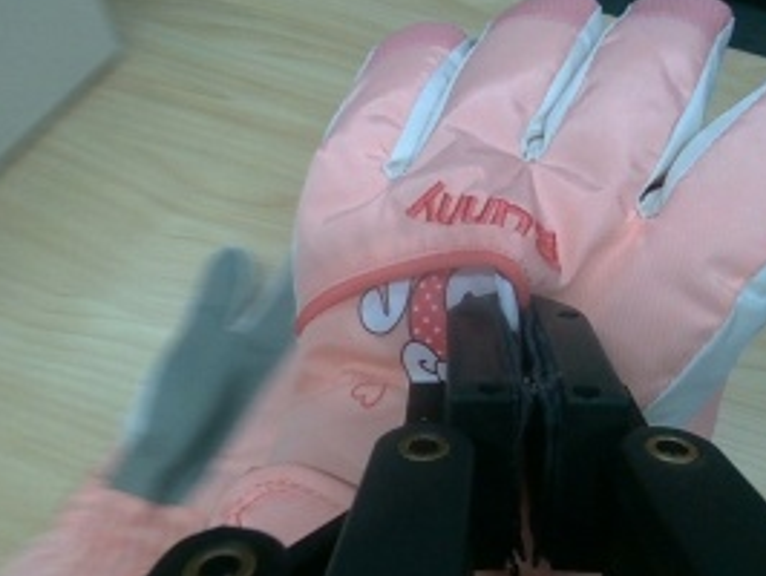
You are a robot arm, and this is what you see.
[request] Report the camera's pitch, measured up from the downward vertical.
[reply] 35°
